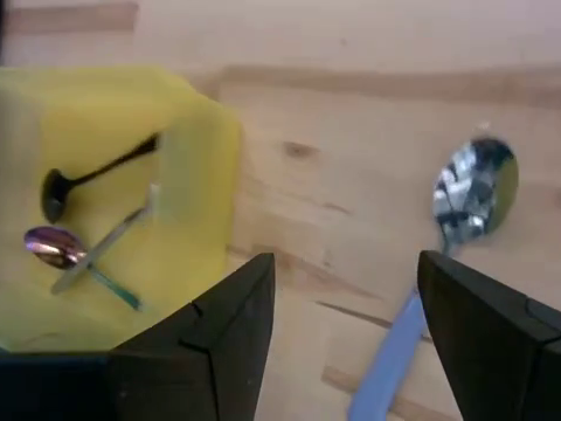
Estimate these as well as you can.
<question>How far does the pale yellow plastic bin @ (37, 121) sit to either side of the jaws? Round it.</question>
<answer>Left by 0.27 metres</answer>
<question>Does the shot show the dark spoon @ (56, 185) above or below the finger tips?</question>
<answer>Above</answer>
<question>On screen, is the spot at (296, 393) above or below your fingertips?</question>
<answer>Below</answer>
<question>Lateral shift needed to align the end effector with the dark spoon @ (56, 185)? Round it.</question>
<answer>Left by 0.22 metres</answer>
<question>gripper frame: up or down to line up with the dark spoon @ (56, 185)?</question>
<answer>Down</answer>
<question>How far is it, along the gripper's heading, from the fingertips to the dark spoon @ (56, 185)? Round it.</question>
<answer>Around 0.20 metres</answer>
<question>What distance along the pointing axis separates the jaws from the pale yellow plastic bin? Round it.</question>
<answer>Around 0.25 metres</answer>
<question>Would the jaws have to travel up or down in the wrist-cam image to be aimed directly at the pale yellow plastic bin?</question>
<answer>Up</answer>
